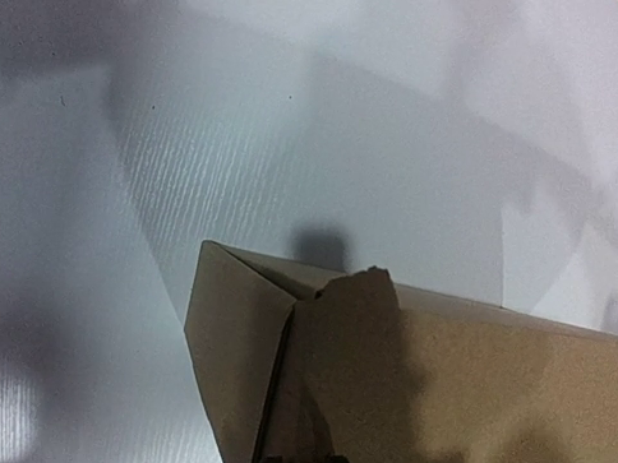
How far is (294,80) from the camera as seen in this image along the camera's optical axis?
27.5cm

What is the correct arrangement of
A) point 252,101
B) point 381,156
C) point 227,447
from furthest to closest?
point 381,156 > point 252,101 > point 227,447

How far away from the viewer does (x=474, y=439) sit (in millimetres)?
110

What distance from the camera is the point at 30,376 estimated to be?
231 millimetres

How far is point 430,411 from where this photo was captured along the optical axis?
0.10 meters

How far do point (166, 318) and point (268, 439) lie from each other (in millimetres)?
185

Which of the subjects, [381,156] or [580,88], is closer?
[381,156]

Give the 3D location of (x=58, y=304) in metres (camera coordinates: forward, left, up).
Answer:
(0.236, 0.154, -0.044)

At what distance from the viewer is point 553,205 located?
1.220 feet

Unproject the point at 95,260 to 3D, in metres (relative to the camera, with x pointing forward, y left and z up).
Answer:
(0.242, 0.129, -0.017)

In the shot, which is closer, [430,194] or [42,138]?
[42,138]

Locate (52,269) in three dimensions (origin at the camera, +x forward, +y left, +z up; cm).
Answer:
(23.3, 15.4, -2.3)

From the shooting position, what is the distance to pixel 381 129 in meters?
0.30

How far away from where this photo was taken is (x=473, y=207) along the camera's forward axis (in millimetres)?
334

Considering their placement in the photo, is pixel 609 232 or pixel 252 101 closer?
pixel 252 101

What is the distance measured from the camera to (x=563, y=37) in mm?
366

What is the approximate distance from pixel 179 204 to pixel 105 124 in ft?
0.22

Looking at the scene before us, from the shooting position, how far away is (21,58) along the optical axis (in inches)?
8.36

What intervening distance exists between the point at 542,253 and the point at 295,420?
0.36 metres

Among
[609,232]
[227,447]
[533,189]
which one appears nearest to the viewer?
[227,447]

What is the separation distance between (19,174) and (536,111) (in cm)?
41.1

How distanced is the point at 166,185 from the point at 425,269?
0.642 ft

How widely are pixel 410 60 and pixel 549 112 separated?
163 mm
